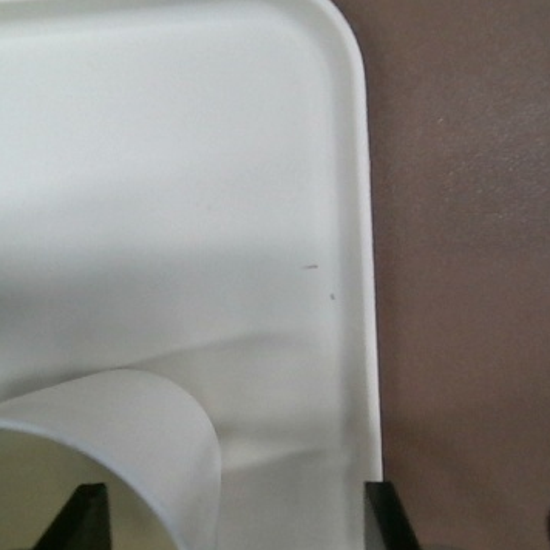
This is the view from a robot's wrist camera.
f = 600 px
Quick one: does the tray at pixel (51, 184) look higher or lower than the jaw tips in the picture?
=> higher
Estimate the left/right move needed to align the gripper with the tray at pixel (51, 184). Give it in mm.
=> 58 mm left
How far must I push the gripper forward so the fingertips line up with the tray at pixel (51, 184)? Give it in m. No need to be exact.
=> 0.03 m
